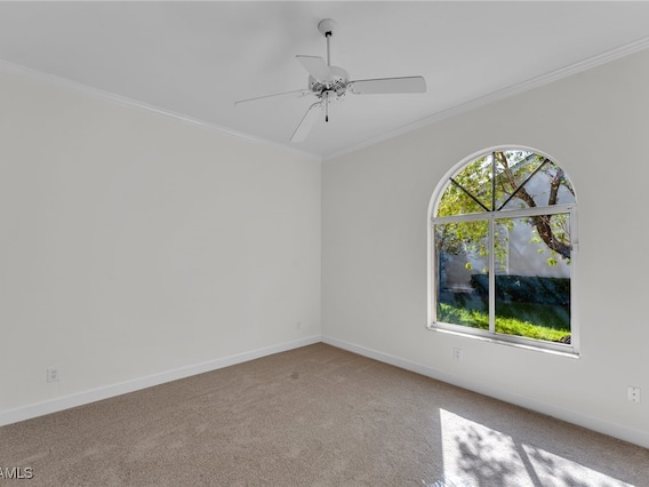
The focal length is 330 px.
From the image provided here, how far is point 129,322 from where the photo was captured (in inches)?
120

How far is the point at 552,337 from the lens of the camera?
109 inches

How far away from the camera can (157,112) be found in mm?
3223

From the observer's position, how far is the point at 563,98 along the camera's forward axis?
265 centimetres

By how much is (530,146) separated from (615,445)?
7.49 ft

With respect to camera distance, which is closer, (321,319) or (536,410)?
(536,410)

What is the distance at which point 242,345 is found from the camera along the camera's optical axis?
153 inches

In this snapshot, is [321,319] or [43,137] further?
[321,319]

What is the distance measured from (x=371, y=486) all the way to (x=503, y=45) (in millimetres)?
2946

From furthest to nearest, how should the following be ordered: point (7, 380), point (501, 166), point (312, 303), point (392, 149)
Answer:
1. point (312, 303)
2. point (392, 149)
3. point (501, 166)
4. point (7, 380)

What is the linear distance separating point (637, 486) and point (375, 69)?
3.13m

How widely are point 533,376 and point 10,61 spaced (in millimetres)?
4761

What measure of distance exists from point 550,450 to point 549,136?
234 cm

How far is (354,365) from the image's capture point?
3802 millimetres

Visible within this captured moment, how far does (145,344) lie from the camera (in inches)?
123

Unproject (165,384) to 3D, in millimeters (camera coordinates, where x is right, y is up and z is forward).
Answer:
(-1559, -1380, 3192)

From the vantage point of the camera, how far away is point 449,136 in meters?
3.37

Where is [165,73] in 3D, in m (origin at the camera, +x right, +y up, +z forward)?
(-1.27, 1.35, 2.61)

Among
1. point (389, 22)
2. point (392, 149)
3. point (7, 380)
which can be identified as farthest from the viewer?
point (392, 149)

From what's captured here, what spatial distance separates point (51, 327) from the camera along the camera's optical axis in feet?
8.64

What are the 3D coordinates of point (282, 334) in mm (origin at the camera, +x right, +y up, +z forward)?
(-546, -1187, 4285)

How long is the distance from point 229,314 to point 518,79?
142 inches

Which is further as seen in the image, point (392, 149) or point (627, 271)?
point (392, 149)
